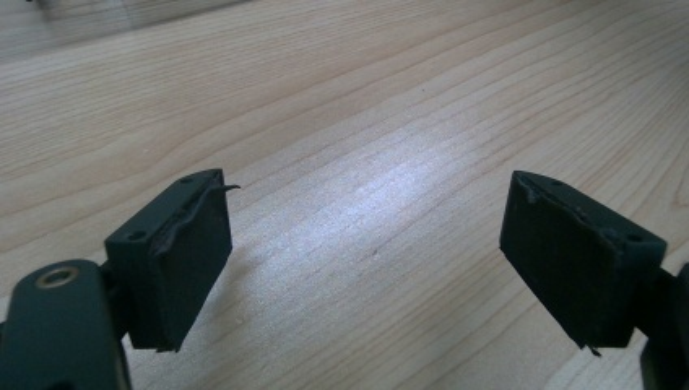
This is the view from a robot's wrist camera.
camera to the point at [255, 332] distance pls 11.0 centimeters.
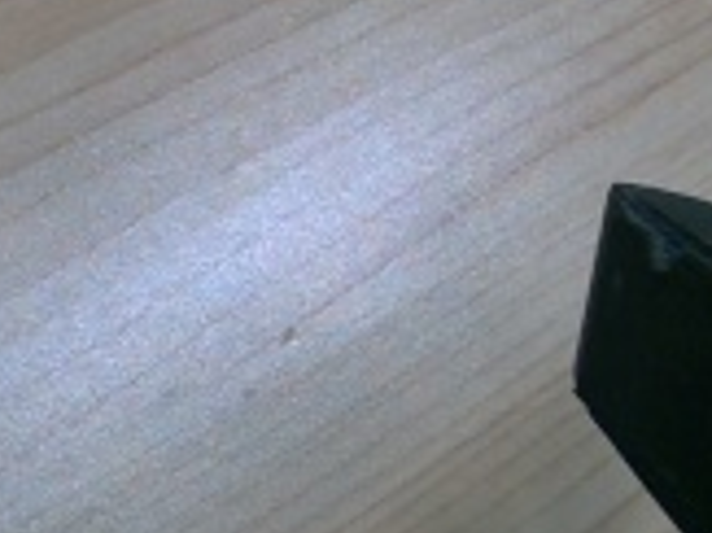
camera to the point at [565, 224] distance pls 14.6 centimeters.
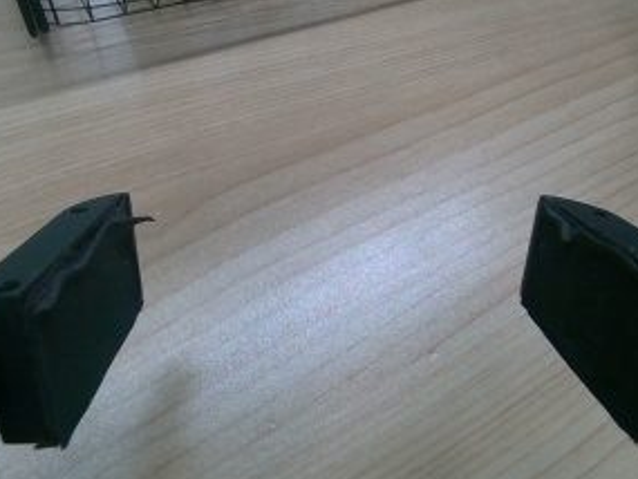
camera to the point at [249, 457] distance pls 12.2 centimeters.
